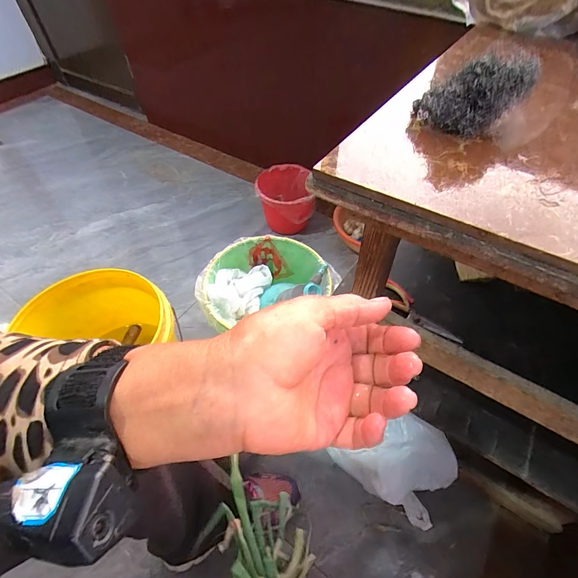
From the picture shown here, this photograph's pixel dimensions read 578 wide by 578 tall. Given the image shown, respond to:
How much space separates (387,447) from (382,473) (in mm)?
42

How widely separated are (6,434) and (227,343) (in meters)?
0.129

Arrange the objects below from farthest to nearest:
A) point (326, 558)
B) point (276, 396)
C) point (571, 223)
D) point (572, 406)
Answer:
1. point (326, 558)
2. point (572, 406)
3. point (571, 223)
4. point (276, 396)

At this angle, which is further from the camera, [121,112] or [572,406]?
[121,112]

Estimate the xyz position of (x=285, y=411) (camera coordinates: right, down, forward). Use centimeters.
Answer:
(-0.2, 6.1, 16.7)

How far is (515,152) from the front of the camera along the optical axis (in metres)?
0.273

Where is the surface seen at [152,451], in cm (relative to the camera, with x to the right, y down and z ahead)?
(-6.9, 8.3, 17.0)

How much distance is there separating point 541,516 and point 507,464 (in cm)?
20.5

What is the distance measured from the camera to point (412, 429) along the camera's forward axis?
0.507 m

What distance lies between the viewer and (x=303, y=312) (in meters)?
0.178

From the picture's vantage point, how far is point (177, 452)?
0.171 metres

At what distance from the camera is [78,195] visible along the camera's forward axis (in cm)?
127.4

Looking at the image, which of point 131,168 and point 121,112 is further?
point 121,112

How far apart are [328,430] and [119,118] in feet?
6.072

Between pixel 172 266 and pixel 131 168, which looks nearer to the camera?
pixel 172 266

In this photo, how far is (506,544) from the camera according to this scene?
589 millimetres

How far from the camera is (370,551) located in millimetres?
578

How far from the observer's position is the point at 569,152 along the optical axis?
0.895 ft

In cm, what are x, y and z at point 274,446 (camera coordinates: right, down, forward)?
(-0.7, 7.8, 16.5)

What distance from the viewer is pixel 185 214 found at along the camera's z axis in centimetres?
114.7

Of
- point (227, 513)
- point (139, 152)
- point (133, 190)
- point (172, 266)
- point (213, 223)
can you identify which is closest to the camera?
point (227, 513)

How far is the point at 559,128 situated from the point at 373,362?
0.272 m

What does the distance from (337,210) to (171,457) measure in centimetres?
90.0
